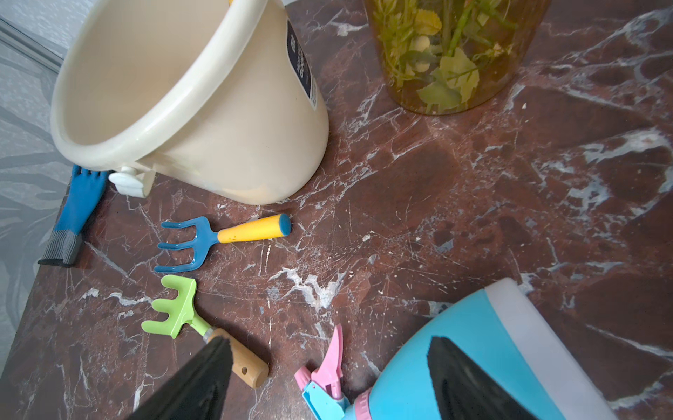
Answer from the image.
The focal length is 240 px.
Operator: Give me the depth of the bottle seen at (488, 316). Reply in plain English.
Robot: 13.9 cm from the camera.
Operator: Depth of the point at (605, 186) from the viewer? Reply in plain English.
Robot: Around 19.5 cm.
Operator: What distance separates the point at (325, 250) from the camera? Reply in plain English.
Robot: 27.1 cm, roughly.
